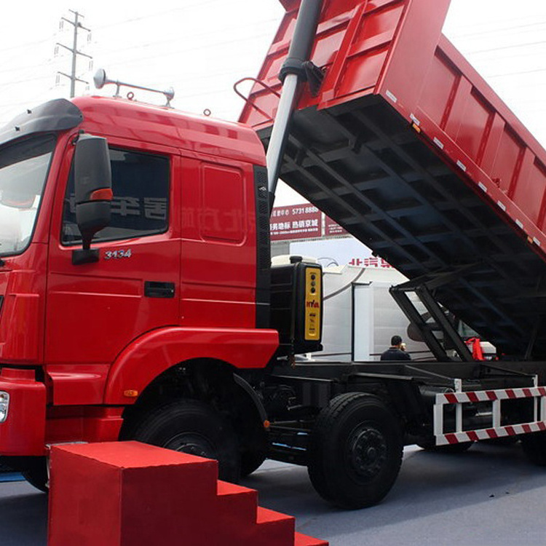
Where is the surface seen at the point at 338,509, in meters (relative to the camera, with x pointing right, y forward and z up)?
(0.50, 5.46, -1.78)

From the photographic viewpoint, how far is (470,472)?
7133 millimetres

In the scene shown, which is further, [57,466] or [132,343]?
[132,343]

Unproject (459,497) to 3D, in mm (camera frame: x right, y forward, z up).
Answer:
(1555, 6070, -1878)

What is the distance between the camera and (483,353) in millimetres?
8977

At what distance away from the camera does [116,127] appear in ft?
14.7

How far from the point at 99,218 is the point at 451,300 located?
16.0 ft

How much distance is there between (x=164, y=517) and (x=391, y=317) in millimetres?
8760

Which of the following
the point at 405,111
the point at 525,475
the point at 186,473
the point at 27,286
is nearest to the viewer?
the point at 186,473

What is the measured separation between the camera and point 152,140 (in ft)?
15.1

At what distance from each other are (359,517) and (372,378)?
1128 millimetres

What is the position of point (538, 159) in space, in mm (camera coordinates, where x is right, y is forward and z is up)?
(2468, 6754, 1053)

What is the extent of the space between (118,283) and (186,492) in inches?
64.5

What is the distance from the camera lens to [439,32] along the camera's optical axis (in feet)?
18.9

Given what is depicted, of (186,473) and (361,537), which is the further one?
(361,537)

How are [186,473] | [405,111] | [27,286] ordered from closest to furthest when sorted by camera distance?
[186,473], [27,286], [405,111]

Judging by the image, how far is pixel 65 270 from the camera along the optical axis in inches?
166

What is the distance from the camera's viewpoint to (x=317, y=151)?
21.1 feet

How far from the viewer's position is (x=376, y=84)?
5230 mm

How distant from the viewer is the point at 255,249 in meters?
4.98

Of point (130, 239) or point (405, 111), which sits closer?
point (130, 239)

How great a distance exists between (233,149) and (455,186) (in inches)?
87.2

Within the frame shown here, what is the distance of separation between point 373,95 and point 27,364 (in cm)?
299
